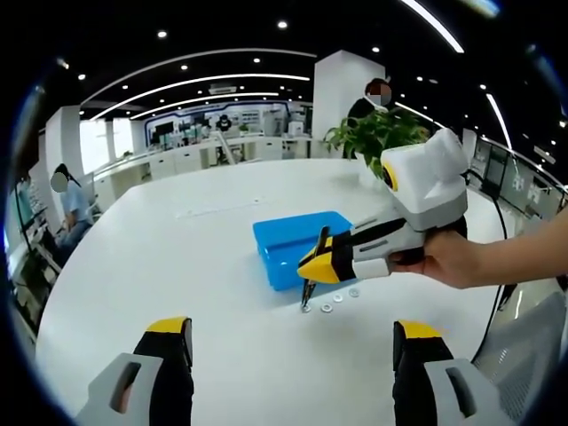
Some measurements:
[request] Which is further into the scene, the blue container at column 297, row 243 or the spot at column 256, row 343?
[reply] the blue container at column 297, row 243
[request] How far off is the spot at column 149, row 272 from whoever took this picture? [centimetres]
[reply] 27.0 centimetres
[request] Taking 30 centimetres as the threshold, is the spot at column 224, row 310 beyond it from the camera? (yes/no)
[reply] no
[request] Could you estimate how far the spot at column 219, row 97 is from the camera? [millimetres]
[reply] 3879 millimetres
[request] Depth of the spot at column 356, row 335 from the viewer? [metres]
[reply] 0.197 metres
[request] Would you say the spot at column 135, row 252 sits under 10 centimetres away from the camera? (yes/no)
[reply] no
